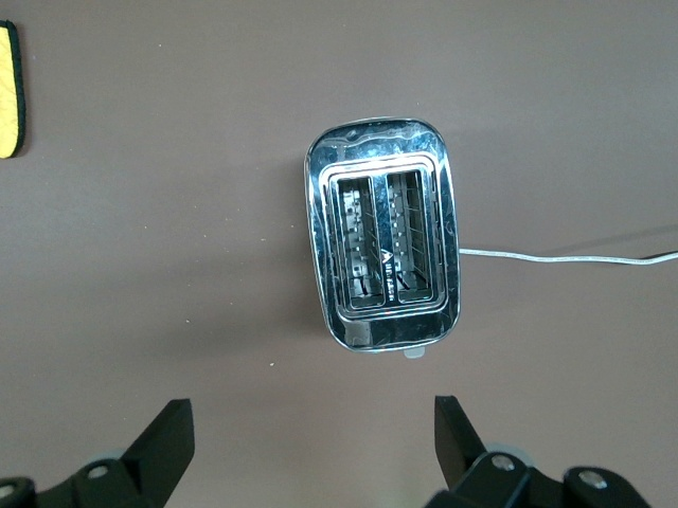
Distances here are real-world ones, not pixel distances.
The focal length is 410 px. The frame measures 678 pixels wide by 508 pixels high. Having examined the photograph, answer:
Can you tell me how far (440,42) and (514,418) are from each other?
58.4cm

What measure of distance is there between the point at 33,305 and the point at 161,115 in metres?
0.346

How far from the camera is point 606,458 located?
0.666 metres

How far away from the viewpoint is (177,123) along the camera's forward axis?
582 mm

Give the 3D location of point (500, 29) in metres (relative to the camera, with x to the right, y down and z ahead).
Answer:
(0.223, -0.318, 0.569)

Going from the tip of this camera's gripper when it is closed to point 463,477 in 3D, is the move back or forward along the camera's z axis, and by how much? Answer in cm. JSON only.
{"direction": "back", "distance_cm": 5.7}

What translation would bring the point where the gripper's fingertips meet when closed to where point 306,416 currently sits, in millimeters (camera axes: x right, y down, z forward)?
(-44, 196, 485)

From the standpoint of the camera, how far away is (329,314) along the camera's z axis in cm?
44.3

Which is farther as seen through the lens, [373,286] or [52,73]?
[52,73]

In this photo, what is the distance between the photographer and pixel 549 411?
653 mm

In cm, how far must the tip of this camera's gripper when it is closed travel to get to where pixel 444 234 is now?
30.7

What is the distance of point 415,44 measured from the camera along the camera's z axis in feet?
1.873

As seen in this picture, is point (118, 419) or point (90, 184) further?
point (118, 419)

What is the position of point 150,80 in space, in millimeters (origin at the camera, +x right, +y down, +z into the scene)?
(-269, -247, 573)

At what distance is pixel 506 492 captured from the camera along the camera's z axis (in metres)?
0.093

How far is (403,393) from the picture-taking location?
0.646 metres

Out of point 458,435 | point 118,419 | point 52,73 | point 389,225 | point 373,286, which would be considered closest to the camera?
point 458,435

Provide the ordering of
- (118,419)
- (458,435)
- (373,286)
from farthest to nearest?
(118,419), (373,286), (458,435)

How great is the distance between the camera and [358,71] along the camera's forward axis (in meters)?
0.575

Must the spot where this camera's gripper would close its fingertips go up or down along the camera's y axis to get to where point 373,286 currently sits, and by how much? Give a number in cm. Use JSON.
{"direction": "up", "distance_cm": 2.5}

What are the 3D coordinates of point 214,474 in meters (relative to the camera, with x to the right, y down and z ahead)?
(-0.206, 0.356, 0.660)

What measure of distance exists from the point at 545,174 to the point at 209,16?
0.527 m

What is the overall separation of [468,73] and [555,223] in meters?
0.255

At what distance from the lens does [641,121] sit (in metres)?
0.589

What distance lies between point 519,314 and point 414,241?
241 mm

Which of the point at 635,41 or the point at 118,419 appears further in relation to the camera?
the point at 118,419

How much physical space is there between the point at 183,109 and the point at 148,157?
0.280ft
